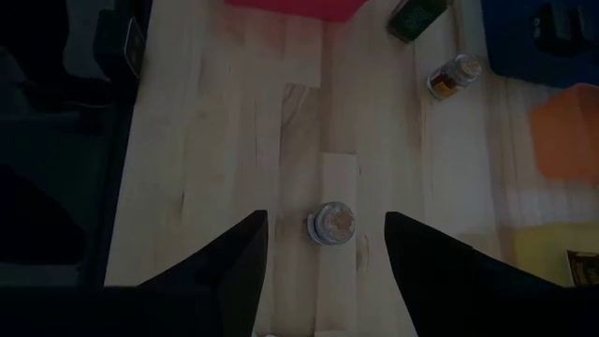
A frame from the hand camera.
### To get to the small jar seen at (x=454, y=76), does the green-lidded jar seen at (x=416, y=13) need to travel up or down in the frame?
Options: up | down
down

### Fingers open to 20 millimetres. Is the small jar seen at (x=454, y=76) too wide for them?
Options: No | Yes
Yes

